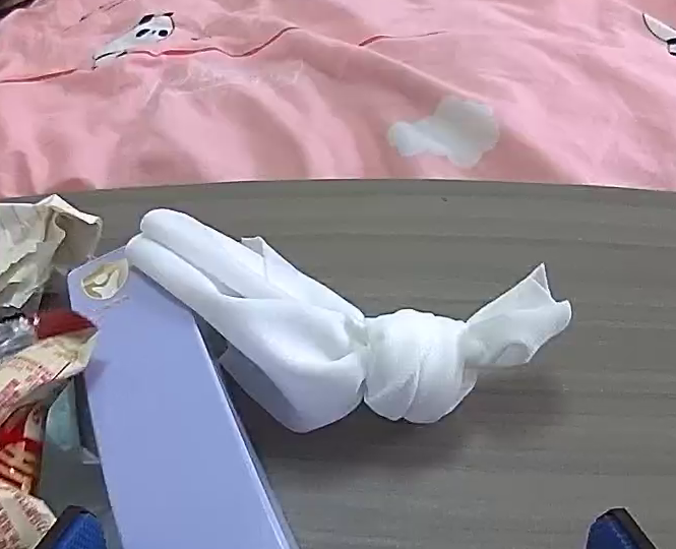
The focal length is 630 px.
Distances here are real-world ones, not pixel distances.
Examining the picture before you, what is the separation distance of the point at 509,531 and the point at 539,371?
0.05 meters

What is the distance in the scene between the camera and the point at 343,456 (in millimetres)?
165

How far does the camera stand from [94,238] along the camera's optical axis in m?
0.19

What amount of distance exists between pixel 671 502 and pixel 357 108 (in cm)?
36.0

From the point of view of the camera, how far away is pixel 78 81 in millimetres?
578

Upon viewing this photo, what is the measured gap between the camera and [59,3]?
2.826 ft

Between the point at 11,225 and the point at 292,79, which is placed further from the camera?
the point at 292,79

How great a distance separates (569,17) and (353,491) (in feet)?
1.65

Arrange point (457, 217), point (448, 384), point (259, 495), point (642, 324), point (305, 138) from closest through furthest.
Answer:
point (259, 495) → point (448, 384) → point (642, 324) → point (457, 217) → point (305, 138)

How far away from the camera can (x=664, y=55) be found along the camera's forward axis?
1.493ft

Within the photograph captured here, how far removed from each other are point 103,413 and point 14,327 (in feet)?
0.13

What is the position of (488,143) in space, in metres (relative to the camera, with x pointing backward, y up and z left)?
(-0.368, 0.081, -0.091)

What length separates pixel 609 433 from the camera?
0.516 ft

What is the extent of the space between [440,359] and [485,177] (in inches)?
8.88

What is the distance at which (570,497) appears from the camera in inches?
5.74

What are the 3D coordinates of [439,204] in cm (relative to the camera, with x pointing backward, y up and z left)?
(-23.5, 2.7, -3.8)

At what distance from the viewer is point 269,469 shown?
16.5 cm

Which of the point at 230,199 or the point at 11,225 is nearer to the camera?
the point at 11,225

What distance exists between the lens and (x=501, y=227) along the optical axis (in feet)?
0.73

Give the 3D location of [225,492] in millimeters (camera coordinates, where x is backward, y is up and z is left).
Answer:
(-113, -41, 22)

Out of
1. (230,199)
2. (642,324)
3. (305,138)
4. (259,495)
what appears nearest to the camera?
(259,495)

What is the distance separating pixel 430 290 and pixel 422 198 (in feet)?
0.16
